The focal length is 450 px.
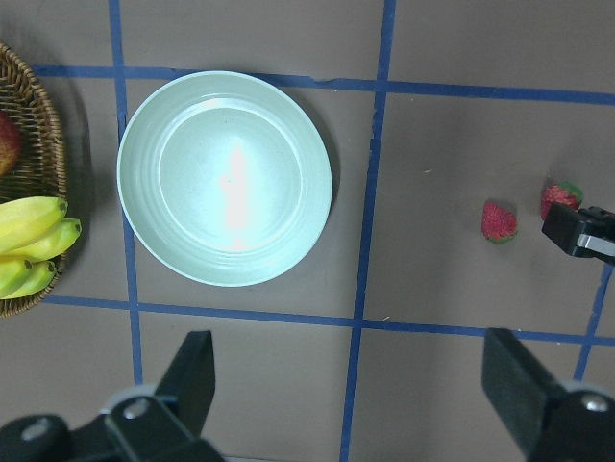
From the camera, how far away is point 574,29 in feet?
1.24

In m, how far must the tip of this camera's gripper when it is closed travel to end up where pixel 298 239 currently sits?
0.27

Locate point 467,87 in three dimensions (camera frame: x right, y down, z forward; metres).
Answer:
(0.134, -0.125, 0.396)

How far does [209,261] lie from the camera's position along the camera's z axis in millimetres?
441

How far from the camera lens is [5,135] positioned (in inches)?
15.19

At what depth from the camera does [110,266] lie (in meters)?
0.47

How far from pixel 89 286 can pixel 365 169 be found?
1.021 ft

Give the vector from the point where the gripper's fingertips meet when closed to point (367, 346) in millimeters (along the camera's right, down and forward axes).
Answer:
(44, 85, 319)

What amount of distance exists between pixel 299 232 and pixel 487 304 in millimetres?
206

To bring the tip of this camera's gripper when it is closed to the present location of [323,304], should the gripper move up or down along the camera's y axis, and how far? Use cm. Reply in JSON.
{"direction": "down", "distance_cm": 3.9}

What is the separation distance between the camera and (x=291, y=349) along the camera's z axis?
1.587ft

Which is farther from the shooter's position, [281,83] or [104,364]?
[104,364]

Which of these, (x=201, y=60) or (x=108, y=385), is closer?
(x=201, y=60)

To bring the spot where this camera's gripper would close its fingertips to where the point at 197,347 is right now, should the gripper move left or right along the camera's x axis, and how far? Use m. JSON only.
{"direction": "left", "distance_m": 0.045}

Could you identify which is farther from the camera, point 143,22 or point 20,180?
point 20,180

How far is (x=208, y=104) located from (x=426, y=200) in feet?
0.72

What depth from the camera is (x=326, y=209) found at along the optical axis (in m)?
0.41

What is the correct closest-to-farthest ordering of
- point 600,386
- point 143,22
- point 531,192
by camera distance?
point 143,22
point 531,192
point 600,386

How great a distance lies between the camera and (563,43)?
1.255ft

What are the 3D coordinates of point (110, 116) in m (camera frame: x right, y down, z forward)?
(-0.192, -0.105, 0.419)

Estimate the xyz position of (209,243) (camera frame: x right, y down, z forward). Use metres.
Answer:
(-0.104, 0.014, 0.442)

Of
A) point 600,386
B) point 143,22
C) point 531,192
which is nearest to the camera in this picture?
point 143,22

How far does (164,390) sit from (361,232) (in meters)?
0.34

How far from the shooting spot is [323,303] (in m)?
0.47

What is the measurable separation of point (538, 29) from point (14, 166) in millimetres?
492

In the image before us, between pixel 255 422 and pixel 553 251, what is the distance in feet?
1.21

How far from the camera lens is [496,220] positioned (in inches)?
16.01
